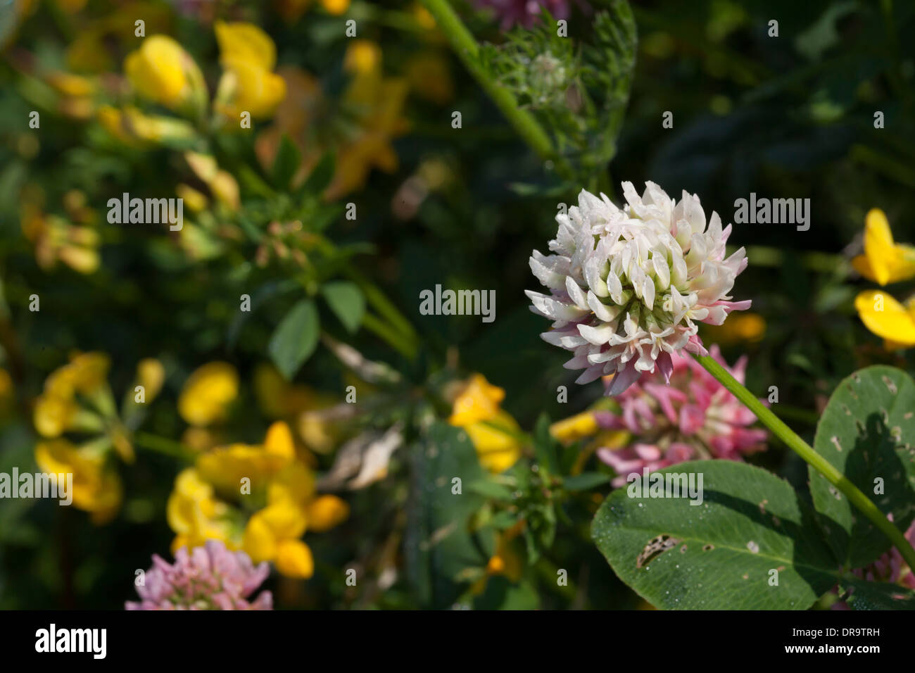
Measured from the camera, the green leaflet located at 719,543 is 0.145 m away.
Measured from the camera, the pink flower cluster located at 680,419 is 0.157 m away.
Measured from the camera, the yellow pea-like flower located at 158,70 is 0.187 m away.
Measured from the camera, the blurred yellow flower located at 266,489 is 0.182 m away.
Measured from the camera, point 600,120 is 0.161 m away.
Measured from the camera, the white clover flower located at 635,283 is 0.129 m away.
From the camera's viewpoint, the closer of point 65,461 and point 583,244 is point 583,244.
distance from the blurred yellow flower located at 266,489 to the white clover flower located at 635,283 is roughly 0.072 m
